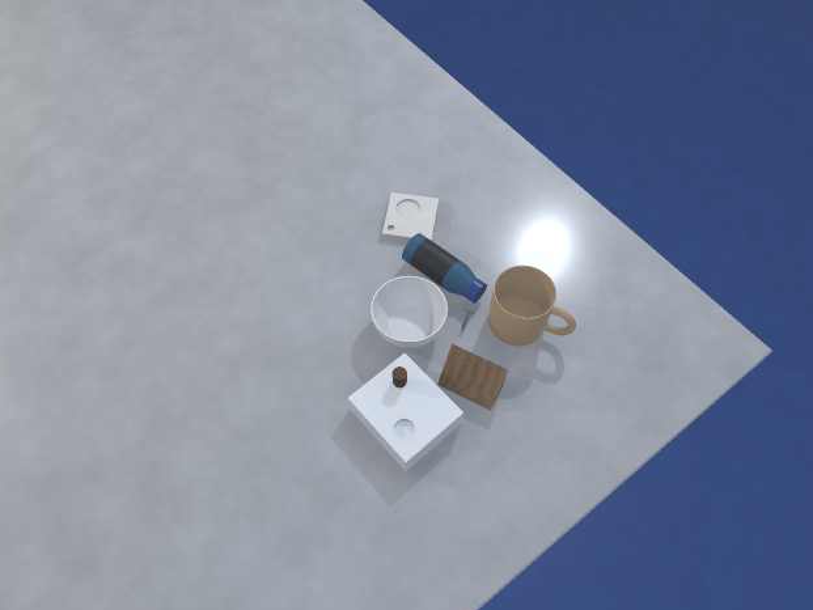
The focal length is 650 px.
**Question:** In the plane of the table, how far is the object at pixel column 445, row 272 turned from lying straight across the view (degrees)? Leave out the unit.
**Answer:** 40

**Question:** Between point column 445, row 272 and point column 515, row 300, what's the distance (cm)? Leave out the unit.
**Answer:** 10.1

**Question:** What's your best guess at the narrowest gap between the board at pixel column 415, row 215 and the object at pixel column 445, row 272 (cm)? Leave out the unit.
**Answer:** 0.6

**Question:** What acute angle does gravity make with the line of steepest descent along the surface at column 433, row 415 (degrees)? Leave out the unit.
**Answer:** 90

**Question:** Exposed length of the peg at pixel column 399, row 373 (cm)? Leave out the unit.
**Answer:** 2.3

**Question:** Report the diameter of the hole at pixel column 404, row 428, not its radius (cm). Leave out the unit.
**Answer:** 2.3

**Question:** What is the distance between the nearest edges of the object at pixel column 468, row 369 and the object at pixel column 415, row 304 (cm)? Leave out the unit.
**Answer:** 2.6

